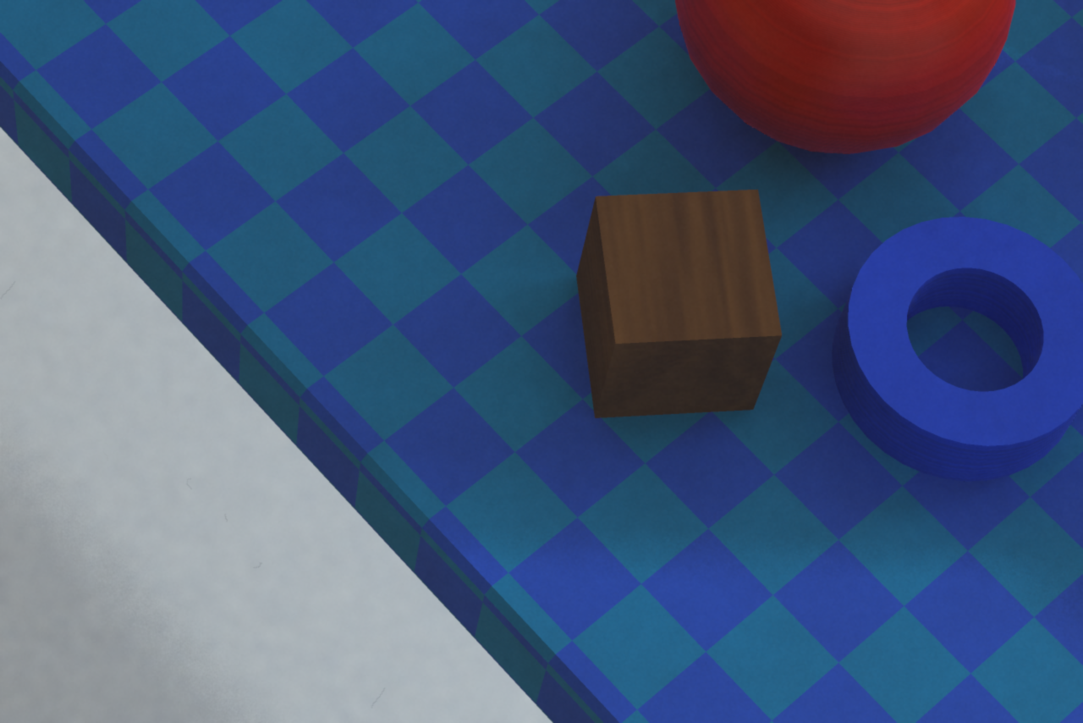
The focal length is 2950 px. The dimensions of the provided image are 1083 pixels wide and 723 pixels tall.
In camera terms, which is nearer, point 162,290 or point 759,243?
point 759,243

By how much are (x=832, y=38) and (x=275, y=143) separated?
0.448 feet

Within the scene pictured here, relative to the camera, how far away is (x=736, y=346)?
65.0 centimetres

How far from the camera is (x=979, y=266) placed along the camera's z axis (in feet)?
2.24

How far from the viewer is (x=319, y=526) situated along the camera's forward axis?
1.49 metres

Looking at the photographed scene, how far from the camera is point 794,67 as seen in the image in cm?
66.3

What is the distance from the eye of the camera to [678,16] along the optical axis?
69.3 centimetres

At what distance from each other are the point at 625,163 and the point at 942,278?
3.21 inches

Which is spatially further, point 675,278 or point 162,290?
point 162,290

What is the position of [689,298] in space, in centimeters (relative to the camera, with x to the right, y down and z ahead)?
(3.3, -1.4, 64.9)

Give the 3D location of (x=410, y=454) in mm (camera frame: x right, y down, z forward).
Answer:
(-30, 21, 666)

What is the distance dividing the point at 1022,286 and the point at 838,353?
0.04 meters

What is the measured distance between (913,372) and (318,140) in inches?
5.97

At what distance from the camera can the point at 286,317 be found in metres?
0.68

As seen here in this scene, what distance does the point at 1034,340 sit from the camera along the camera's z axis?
68.3 centimetres

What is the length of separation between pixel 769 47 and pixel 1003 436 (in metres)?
0.10

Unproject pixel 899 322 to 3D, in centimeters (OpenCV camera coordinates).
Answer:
(8.2, -0.9, 67.3)

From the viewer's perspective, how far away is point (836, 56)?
659 mm

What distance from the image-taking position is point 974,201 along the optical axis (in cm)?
71.3

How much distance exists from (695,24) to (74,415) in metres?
0.88
